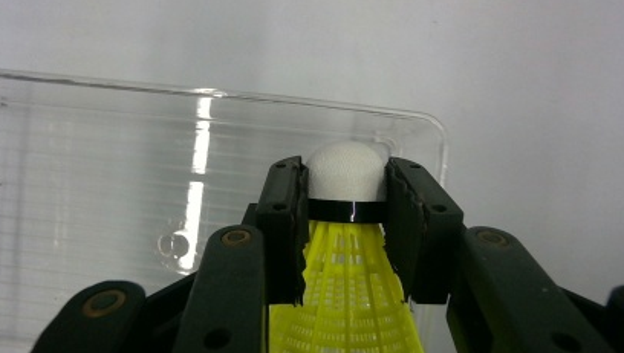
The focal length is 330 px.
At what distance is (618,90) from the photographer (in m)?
0.183

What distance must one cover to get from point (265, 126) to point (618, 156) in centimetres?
20.0

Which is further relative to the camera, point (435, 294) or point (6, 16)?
point (6, 16)

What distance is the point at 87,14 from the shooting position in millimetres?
191

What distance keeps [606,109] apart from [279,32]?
0.189 m

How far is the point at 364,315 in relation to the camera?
93 mm

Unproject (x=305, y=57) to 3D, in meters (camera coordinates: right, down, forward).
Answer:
(-0.004, -0.068, 0.188)

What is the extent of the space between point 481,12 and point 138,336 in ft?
0.703

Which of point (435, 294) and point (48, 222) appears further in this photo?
point (48, 222)

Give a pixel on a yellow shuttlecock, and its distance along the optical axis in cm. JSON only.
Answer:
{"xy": [344, 284], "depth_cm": 9.4}

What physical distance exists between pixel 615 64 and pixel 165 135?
0.257 meters

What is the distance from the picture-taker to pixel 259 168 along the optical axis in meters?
0.192

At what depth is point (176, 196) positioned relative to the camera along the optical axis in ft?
0.639

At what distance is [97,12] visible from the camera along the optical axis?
19.1 centimetres

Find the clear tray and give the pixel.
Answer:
(104,158)

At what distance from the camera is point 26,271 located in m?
0.200

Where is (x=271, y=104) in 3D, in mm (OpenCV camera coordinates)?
(-23, -41, 190)

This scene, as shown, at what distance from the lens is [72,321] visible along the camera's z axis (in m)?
0.052

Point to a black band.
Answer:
[344,220]
